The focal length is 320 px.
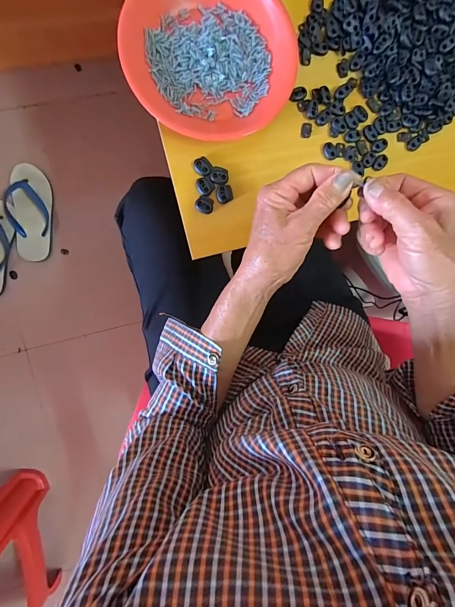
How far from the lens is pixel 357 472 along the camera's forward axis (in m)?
0.186

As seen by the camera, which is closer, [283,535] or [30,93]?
[283,535]

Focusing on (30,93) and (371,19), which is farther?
(30,93)

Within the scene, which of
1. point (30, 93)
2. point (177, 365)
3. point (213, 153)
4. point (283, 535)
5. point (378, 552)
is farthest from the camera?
point (30, 93)

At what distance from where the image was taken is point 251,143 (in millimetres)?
386

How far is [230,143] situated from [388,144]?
208mm

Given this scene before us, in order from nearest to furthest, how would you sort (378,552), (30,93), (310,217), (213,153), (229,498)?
(378,552)
(229,498)
(310,217)
(213,153)
(30,93)

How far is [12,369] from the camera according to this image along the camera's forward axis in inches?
31.87

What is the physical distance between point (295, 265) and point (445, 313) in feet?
0.456

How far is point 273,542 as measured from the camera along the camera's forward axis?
0.621 feet

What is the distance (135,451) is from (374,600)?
227mm

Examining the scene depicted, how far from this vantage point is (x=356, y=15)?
1.267ft

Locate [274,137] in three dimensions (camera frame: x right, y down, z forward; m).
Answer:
(0.058, -0.204, 0.390)

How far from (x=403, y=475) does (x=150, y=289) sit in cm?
36.1

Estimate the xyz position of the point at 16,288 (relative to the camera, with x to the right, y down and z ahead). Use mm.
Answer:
(-531, -38, 802)

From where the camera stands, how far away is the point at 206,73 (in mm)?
369

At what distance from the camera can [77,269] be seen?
83.4cm

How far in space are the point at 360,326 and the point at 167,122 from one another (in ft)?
1.220

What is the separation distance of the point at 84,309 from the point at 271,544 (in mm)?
784

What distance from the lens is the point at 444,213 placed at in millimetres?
265

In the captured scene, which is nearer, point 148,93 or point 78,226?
point 148,93

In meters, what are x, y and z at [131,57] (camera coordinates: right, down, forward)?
(-0.104, -0.268, 0.347)

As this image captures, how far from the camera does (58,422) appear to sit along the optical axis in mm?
831
